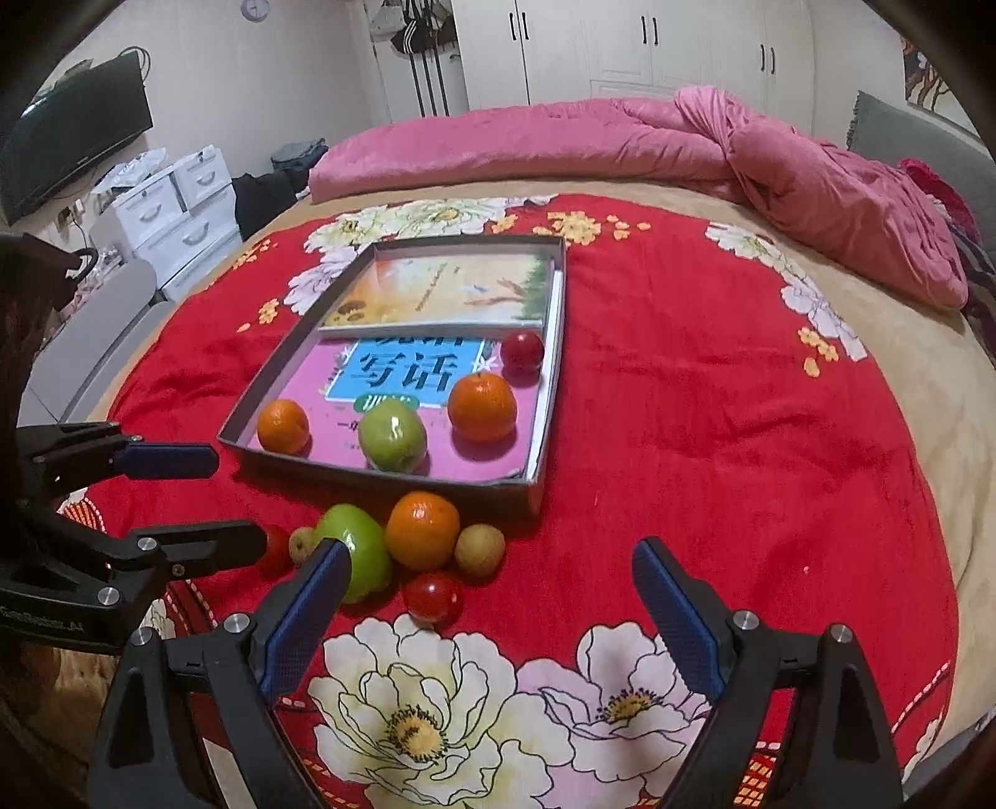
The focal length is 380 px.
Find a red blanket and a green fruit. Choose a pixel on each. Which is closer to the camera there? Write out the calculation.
Red blanket: pixel (724, 417), depth ≈ 22.5 cm
Green fruit: pixel (392, 430), depth ≈ 20.3 cm
Depths: 20.3 < 22.5
Closer: green fruit
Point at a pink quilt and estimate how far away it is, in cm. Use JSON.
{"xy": [416, 153], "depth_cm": 62.6}
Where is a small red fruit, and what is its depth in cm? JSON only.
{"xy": [434, 599], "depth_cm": 17.1}
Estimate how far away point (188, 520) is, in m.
0.215
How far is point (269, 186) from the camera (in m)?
1.190
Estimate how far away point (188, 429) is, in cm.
27.5
